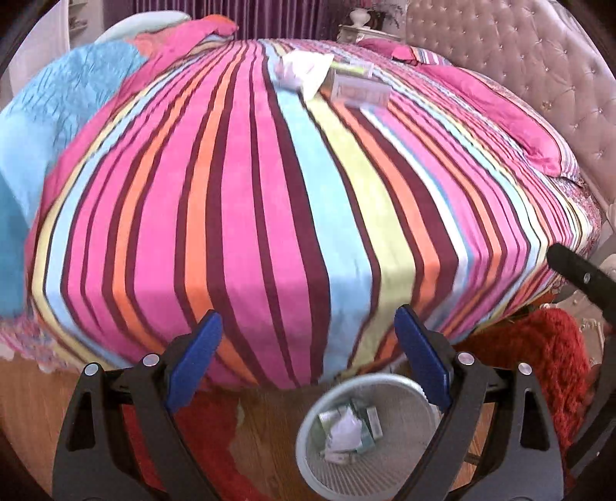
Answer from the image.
Q1. Determine whether the bed at 270,193 is positioned farther from the camera than the point at 282,77. Reply YES or NO.
A1. NO.

Q2. Estimate the camera's range to the point at 400,143. (in cm)
A2. ~25 cm.

Q3. the depth at the point at 171,118 (cm)?
A3. ~25 cm.

Q4. Which is farther out, the point at 203,120 or the point at 276,176?
A4. The point at 203,120.

Q5. Is the distance from the camera to the point at 197,218 greater than the distance to the tissue at 300,71? Reply YES or NO.
A5. NO.

Q6. Compute the norm of the vector from the bed at 270,193 to the tissue at 300,71. (in cm)
A6. ~24 cm.

Q7. depth of the point at 183,363
(in cm)
A7. ~7 cm.

